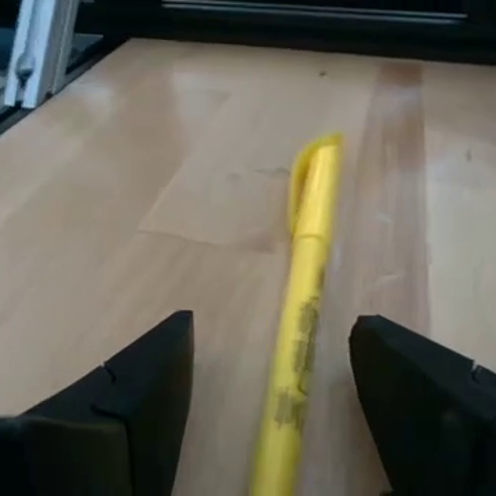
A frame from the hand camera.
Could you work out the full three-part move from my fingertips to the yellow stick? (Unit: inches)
Right 0.7 inches / up 0.8 inches / forward 1.5 inches

